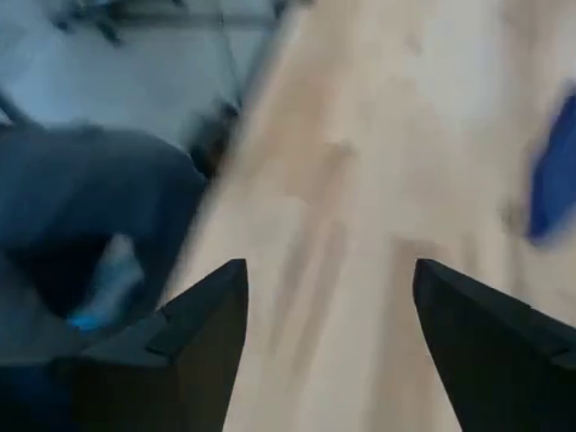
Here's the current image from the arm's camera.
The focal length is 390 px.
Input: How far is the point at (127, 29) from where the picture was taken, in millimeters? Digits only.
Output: 1998
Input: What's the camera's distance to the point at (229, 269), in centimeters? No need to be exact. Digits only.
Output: 10
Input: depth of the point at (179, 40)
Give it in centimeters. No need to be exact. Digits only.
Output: 185
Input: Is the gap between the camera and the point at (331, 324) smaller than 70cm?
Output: Yes.
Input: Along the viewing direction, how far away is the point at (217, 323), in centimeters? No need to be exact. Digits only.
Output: 8
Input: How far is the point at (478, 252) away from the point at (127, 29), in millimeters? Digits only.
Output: 2177
